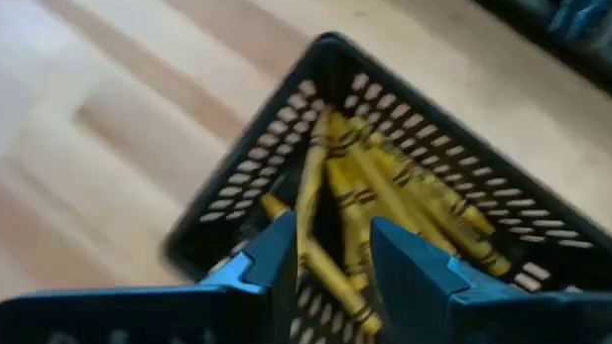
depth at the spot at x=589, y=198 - 0.165 metres
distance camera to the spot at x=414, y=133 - 0.142 metres
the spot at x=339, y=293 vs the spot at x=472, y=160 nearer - the spot at x=472, y=160
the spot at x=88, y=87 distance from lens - 0.188 metres
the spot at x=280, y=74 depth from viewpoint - 0.179 metres
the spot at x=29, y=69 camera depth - 0.191 metres
